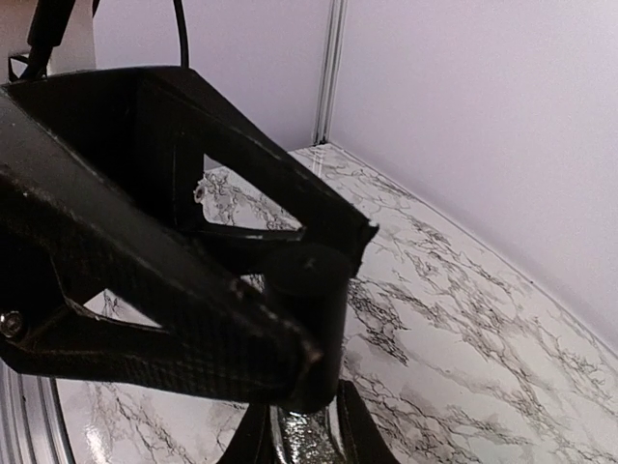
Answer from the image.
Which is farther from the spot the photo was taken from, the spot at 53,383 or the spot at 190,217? spot at 53,383
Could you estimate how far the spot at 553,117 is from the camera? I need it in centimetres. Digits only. 42.0
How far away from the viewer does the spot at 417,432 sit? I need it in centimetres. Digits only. 29.9
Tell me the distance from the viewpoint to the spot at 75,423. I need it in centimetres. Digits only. 25.7
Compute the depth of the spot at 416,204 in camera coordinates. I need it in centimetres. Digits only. 66.8
